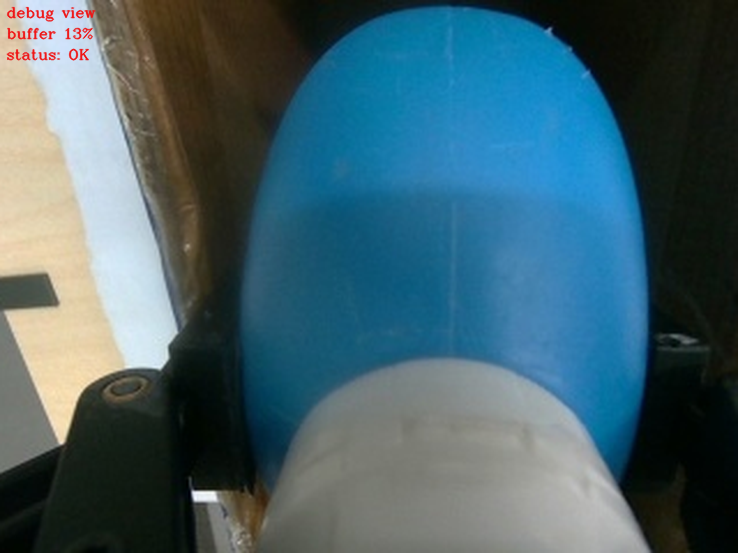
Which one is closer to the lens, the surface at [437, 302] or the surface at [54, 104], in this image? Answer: surface at [437, 302]
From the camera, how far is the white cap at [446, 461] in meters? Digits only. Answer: 0.049
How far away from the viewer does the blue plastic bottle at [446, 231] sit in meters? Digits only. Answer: 0.064
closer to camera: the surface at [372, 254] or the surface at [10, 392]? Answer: surface at [372, 254]
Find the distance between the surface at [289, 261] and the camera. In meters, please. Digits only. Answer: 0.070
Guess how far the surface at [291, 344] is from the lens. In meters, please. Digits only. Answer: 0.069
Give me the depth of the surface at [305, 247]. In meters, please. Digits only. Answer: 0.068
